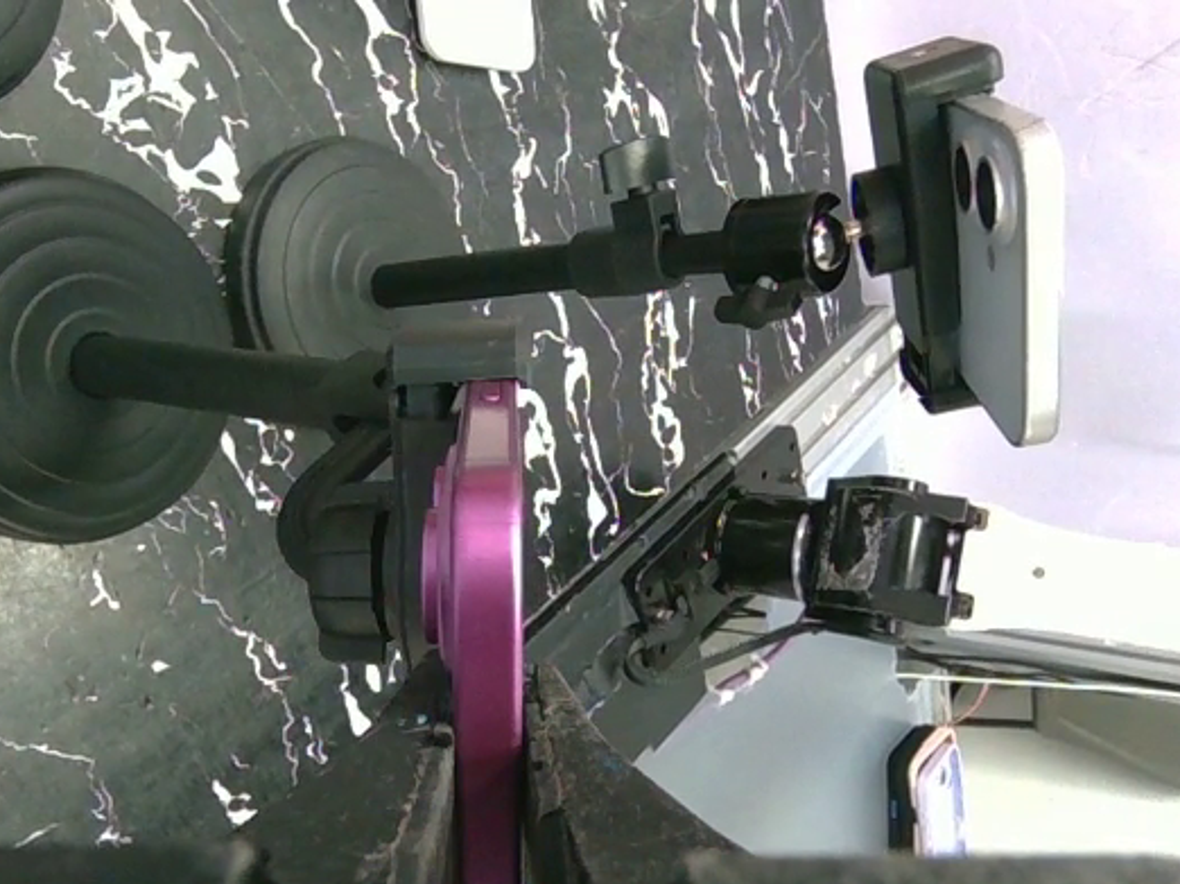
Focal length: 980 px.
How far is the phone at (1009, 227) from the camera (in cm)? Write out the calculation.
Physical size ≈ 7.1 cm
Edge pixels: (1003, 103), (1021, 444)
Size in pixels = √((1021 − 1003)² + (444 − 103)²) = 341 px
Depth = focal length × physical size / size in pixels = 980 × 7.1 / 341 = 20.4 cm
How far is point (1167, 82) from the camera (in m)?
0.581
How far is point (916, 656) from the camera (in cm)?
87.0
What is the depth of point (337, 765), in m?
0.097
